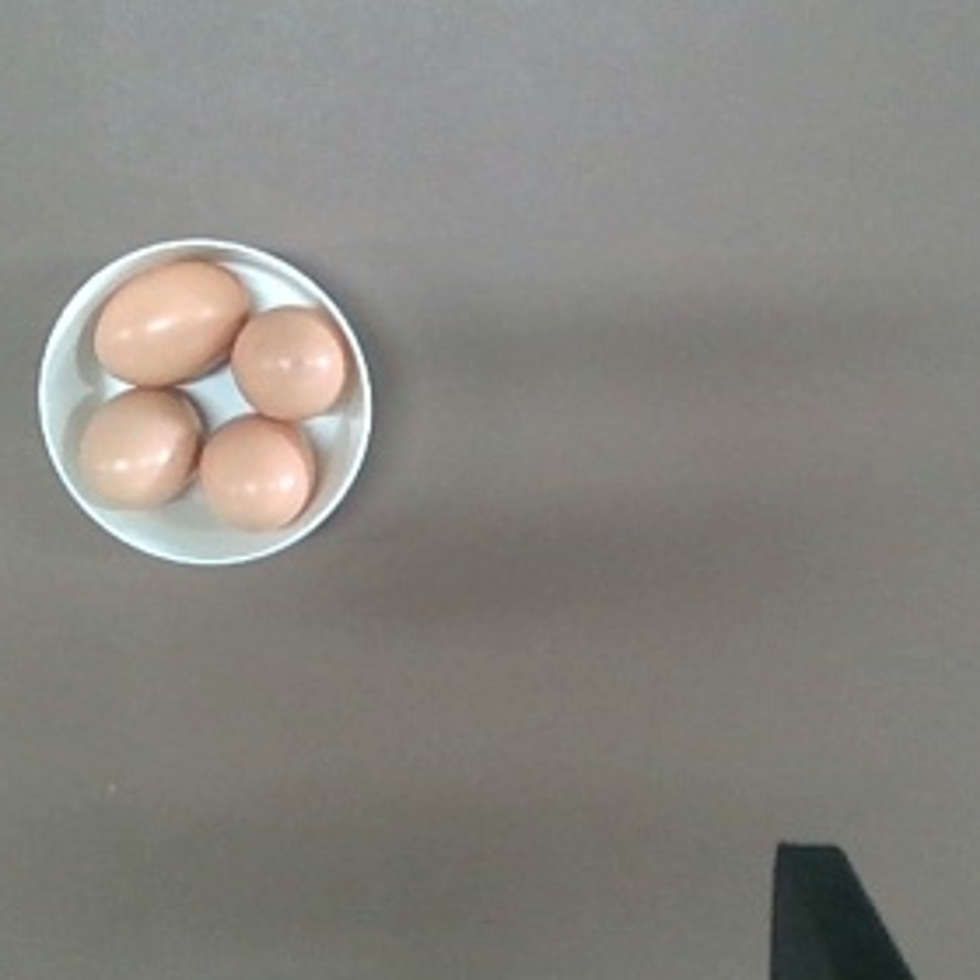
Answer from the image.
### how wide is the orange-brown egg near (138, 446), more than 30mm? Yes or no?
yes

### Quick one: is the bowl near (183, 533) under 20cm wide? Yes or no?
yes

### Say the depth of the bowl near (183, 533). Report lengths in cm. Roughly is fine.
50cm

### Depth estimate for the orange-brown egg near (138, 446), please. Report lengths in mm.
484mm

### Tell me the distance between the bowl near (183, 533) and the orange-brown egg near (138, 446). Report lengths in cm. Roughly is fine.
4cm

